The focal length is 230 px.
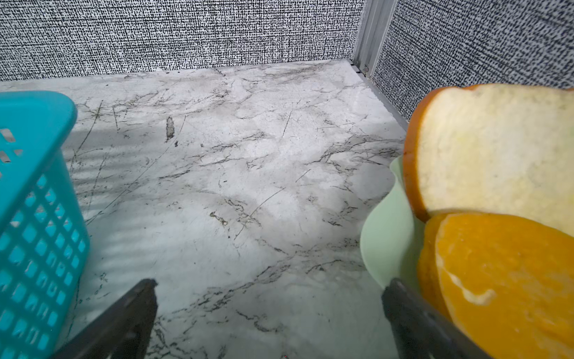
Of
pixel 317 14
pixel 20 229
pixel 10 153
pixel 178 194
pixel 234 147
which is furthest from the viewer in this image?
pixel 317 14

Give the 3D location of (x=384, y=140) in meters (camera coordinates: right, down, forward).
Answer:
(0.114, -0.044, 0.284)

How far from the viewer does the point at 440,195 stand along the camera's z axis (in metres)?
0.15

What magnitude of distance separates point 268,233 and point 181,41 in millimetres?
321

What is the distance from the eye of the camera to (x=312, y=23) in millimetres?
366

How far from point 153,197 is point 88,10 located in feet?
0.98

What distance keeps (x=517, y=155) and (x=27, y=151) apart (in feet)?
0.84

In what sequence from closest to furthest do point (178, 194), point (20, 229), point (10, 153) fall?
point (20, 229) → point (10, 153) → point (178, 194)

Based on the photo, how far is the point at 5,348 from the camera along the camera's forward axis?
0.337 ft

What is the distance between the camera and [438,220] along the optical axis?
13.9 centimetres

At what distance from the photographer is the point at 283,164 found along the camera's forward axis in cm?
24.2

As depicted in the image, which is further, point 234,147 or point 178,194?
point 234,147

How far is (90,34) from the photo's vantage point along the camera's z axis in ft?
1.01

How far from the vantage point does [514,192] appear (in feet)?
0.47

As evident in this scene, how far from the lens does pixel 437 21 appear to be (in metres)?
0.31

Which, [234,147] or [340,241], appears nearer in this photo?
[340,241]

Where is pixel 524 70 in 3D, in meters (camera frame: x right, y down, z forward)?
(0.222, -0.097, 0.230)

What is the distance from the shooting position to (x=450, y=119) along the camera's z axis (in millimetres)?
147

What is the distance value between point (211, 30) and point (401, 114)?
310 millimetres

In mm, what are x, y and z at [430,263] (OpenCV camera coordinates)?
(72, 39, 126)

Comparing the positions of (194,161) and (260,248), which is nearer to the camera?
(260,248)

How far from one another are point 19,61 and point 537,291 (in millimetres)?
589

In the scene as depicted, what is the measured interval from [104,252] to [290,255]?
14.0 cm
